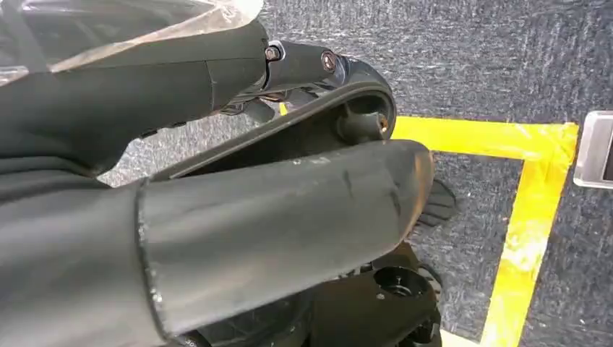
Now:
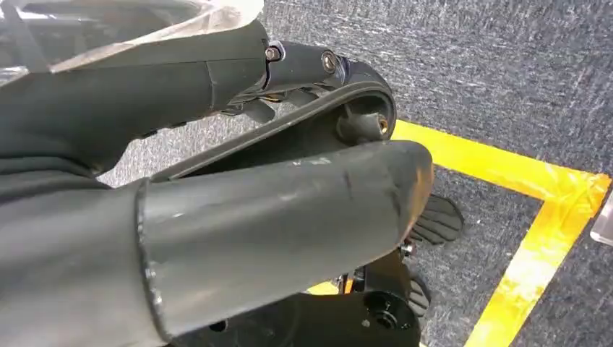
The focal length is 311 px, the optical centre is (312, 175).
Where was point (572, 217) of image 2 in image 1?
[553, 169]
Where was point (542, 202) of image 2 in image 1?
[522, 162]
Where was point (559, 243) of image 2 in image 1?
[548, 197]
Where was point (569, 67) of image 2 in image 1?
[514, 33]
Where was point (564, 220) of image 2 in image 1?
[546, 173]
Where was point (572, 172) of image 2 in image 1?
[541, 127]
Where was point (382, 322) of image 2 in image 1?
[397, 294]
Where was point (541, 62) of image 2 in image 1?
[488, 33]
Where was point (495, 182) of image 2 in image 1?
[475, 153]
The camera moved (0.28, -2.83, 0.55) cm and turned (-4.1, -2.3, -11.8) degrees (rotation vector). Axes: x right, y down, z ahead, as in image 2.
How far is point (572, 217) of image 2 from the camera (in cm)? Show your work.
In image 1: (553, 169)
Lens distortion: small
With the camera's turn undone = (553, 169) rotated by (4.1, 2.3, 11.8) degrees = (571, 199)
Disparity in y = 199 - 217 = -18 px
Pixels from centre = 199 - 175 = 24 px
Depth = (focal length × move down - pixels from centre × move ahead) / disparity = (311 × (-2.83) - 24 × 0.55) / (-18) = (-880.13 - 13.2) / (-18) = -893.33 / (-18) = 49.6 cm
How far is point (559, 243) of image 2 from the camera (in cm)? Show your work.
In image 1: (548, 197)
Lens distortion: small
With the camera's turn undone = (548, 197) rotated by (4.1, 2.3, 11.8) degrees = (559, 225)
Disparity in y = 225 - 243 = -18 px
Pixels from centre = 225 - 175 = 50 px
Depth = (focal length × move down - pixels from centre × move ahead) / disparity = (311 × (-2.83) - 50 × 0.55) / (-18) = (-880.13 - 27.5) / (-18) = -907.63 / (-18) = 50.4 cm
